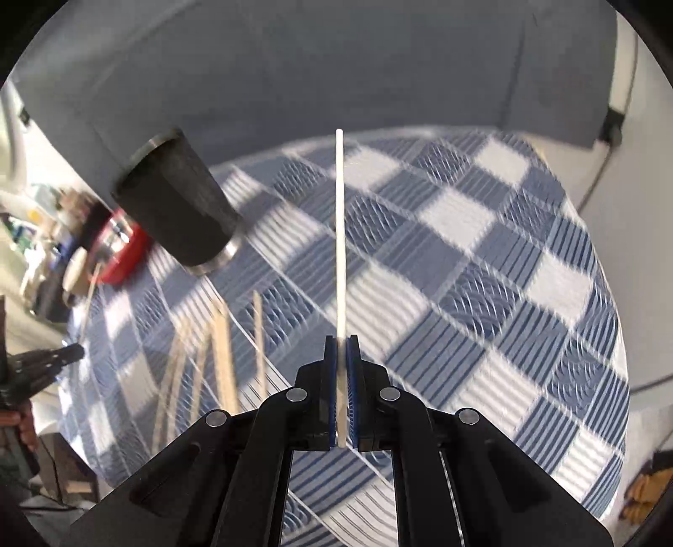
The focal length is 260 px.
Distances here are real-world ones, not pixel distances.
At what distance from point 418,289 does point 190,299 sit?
0.912 ft

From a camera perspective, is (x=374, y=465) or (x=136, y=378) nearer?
(x=374, y=465)

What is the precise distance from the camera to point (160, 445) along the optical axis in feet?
0.699

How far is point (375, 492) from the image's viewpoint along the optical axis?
0.539 ft

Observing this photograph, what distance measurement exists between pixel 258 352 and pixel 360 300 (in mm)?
116

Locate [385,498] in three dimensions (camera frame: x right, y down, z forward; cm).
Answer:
(4.2, 18.6, 16.0)

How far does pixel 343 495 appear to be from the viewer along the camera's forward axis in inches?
6.61

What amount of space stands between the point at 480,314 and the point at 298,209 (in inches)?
9.91

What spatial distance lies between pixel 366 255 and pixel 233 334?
0.555 feet

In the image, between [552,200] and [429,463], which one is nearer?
[429,463]

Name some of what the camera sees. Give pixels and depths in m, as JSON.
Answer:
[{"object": "black holder", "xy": [177, 211], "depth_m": 0.226}, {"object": "loose chopsticks", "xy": [219, 337], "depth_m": 0.264}]

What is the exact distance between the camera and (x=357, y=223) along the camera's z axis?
297 millimetres

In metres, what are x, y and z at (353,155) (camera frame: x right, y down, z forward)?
(0.026, -0.189, 0.357)

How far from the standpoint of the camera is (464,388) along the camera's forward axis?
0.191 m

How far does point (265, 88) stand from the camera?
0.293m

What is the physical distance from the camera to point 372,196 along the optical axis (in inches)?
12.30

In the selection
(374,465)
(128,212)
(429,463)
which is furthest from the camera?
(128,212)

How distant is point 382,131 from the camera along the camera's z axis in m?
0.363
